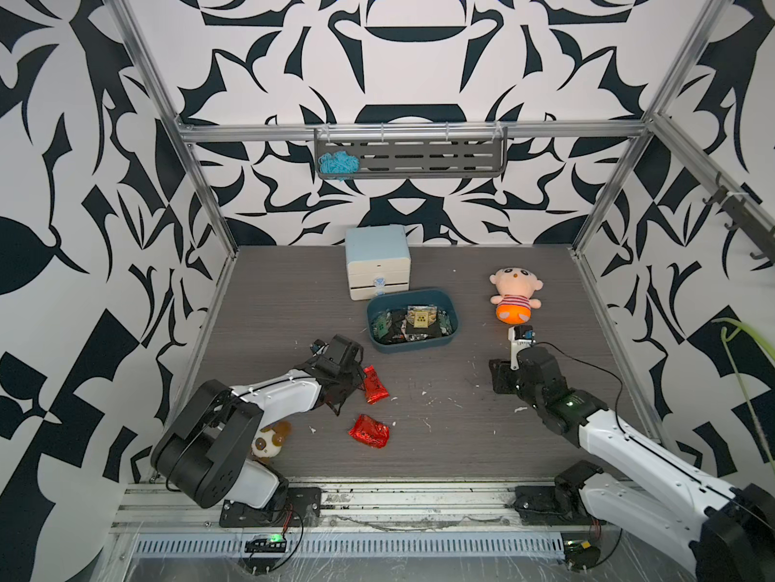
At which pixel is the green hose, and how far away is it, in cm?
(726, 333), 71.9 cm
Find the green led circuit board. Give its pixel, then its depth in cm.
(276, 542), 74.0 cm
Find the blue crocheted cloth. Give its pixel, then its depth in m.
(340, 164), 0.925 m
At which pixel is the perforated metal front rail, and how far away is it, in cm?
(147, 544), 71.5 cm
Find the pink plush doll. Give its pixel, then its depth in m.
(515, 302), 1.014 m
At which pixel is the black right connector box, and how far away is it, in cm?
(580, 556), 72.5 cm
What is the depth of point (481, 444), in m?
0.839
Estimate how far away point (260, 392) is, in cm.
52.8
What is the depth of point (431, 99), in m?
0.898
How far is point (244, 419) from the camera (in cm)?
45.4
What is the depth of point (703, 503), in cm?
43.3
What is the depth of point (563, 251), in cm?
124.1
